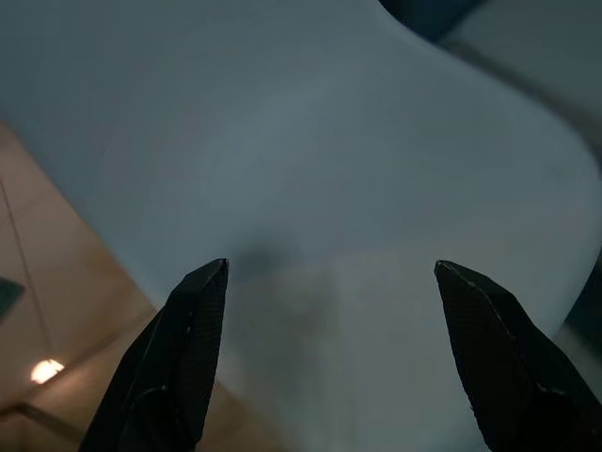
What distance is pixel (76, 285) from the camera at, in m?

0.851

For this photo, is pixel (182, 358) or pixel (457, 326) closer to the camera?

pixel (182, 358)

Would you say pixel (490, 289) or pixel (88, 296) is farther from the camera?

pixel (88, 296)

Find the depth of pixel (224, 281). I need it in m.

0.110

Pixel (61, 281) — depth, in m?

0.851

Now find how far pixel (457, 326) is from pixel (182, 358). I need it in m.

0.069

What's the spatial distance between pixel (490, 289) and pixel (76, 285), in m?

0.947

